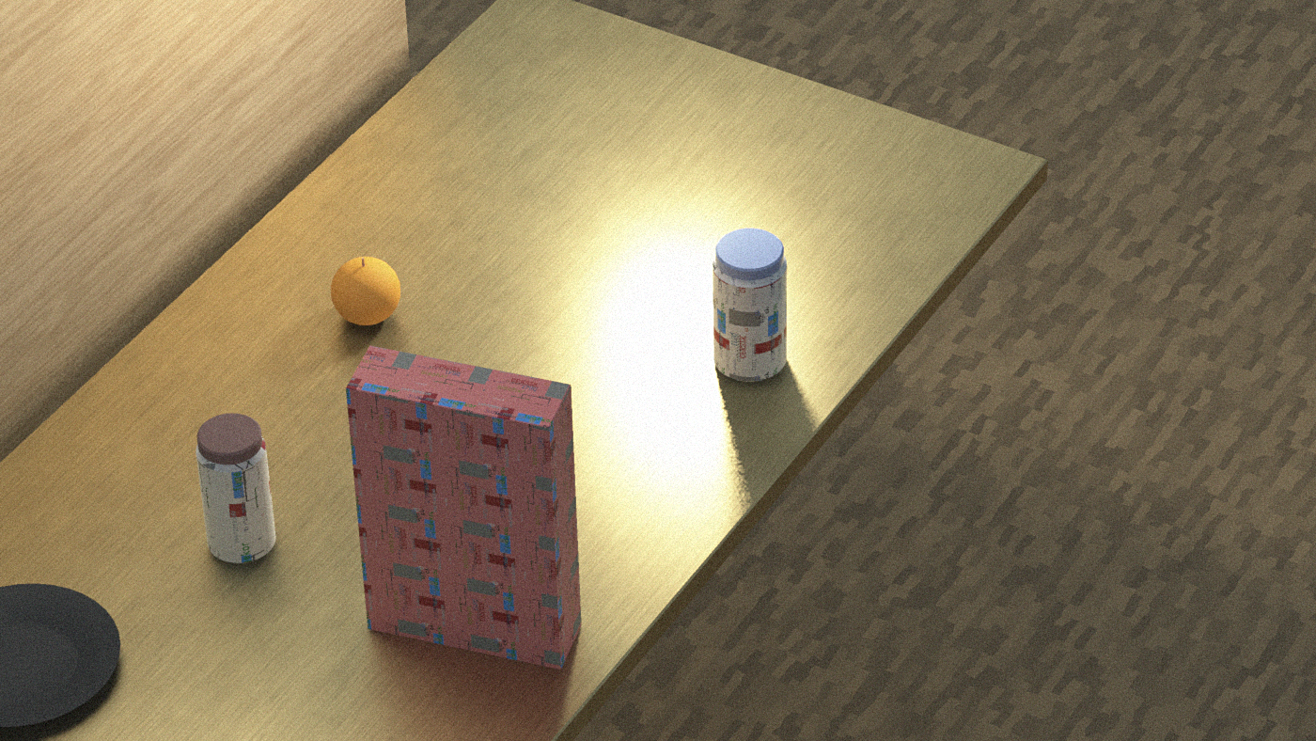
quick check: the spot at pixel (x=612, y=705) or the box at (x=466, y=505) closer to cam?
box at (x=466, y=505)

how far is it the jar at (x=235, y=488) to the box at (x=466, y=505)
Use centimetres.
27

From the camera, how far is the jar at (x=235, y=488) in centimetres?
366

